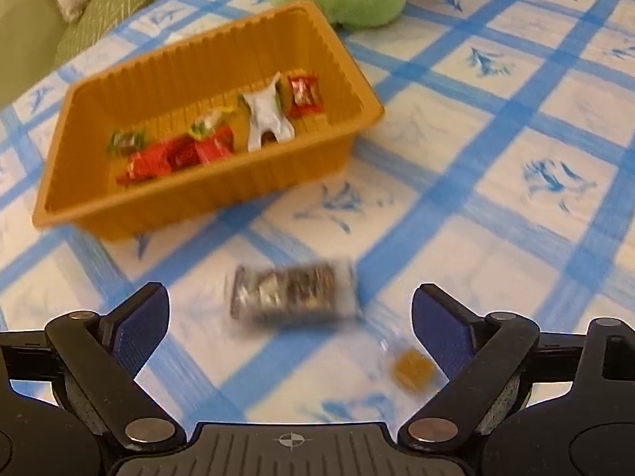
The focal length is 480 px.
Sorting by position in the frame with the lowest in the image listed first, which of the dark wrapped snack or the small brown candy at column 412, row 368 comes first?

The small brown candy.

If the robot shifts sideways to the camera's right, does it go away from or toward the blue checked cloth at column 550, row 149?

Toward.

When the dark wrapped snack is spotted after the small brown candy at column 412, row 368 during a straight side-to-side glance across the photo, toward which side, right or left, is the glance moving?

Left.

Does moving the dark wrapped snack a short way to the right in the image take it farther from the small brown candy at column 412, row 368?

No.

